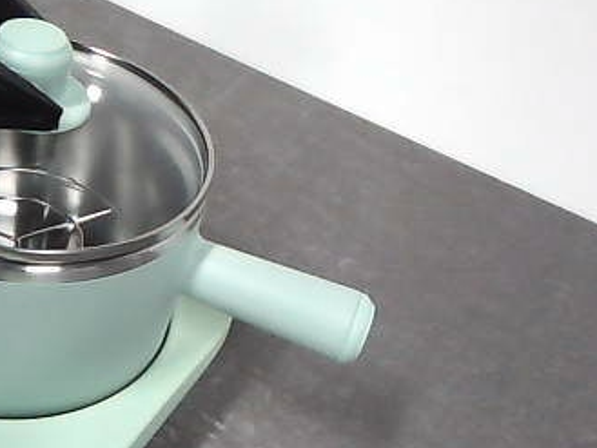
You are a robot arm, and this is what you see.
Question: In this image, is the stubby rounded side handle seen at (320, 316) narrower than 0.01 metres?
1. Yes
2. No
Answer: 2. No

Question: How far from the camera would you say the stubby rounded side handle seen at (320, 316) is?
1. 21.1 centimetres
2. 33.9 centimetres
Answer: 2. 33.9 centimetres

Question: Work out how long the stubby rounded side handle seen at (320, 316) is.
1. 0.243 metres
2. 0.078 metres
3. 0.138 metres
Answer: 2. 0.078 metres

